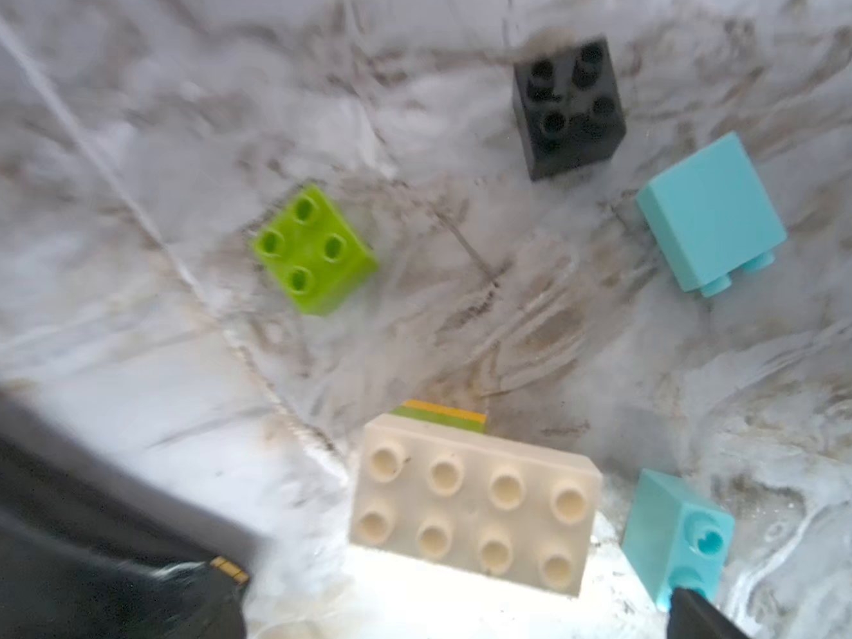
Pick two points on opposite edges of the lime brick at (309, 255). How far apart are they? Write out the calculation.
True size ≈ 3.2 cm
Endpoints: (278, 284), (348, 222)
Apparent size = √((348 − 278)² + (284 − 222)²) = 94 px
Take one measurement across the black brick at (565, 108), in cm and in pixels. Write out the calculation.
True size ≈ 3.3 cm
Endpoints: (518, 119), (620, 96)
Apparent size = √((620 − 518)² + (119 − 96)²) = 105 px
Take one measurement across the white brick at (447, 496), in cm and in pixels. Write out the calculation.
True size ≈ 6.2 cm
Endpoints: (358, 477), (590, 528)
Apparent size = √((590 − 358)² + (528 − 477)²) = 238 px
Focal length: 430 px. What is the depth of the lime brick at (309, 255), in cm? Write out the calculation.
Distance from the camera = focal length × true size / apparent size = 430 × 3.2 / 94 = 14.6 cm
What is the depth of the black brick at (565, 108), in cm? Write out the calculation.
Distance from the camera = focal length × true size / apparent size = 430 × 3.3 / 105 = 13.5 cm
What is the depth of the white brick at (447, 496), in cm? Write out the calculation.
Distance from the camera = focal length × true size / apparent size = 430 × 6.2 / 238 = 11.2 cm
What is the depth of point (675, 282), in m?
0.16
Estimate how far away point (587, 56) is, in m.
0.14
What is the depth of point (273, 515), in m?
0.18
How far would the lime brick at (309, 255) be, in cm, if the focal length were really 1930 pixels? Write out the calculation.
Distance from the camera = focal length × true size / apparent size = 1930 × 3.2 / 94 = 65.7 cm
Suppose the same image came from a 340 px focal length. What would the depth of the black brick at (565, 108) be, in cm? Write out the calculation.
Distance from the camera = focal length × true size / apparent size = 340 × 3.3 / 105 = 10.7 cm
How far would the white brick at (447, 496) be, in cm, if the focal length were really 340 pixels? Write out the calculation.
Distance from the camera = focal length × true size / apparent size = 340 × 6.2 / 238 = 8.9 cm
